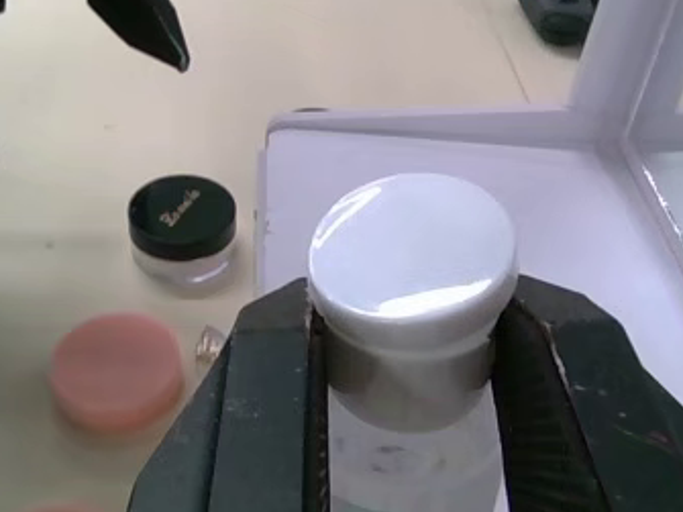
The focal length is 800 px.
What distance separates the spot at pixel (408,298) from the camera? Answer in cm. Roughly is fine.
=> Roughly 8 centimetres.
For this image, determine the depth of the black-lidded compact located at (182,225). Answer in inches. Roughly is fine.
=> I'd estimate 15 inches.
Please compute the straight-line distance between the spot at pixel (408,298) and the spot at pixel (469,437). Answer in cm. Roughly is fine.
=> Somewhere around 3 centimetres.
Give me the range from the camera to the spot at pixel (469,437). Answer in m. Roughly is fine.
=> It's 0.10 metres away.
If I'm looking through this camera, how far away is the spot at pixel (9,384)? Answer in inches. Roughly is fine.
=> I'd estimate 13 inches.
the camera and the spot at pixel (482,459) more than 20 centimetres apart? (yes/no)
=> no
